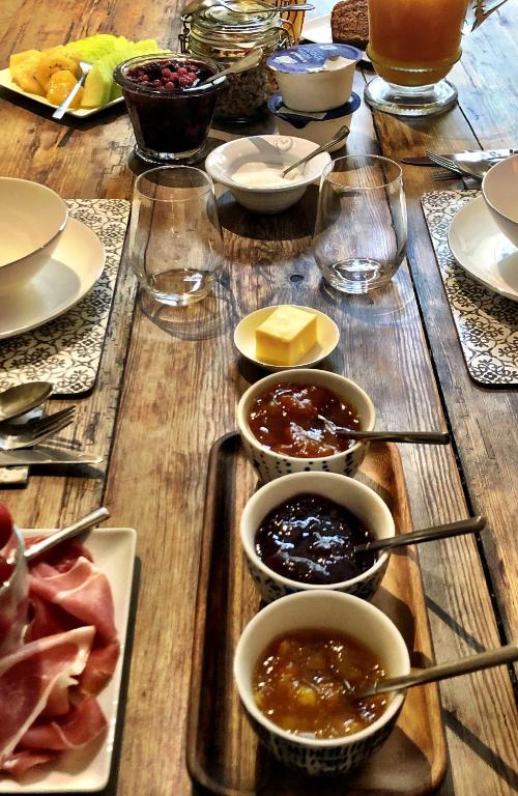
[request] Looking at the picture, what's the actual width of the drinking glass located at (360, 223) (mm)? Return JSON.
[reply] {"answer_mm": 74}
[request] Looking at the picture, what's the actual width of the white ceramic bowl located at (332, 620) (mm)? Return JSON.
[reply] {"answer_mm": 96}
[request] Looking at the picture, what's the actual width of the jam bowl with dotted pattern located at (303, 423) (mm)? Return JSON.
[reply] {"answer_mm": 91}
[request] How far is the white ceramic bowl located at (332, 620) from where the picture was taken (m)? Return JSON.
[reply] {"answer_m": 0.667}
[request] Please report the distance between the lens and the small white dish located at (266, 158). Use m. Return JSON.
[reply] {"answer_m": 1.113}
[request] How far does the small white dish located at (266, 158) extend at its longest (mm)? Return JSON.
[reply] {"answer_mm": 108}
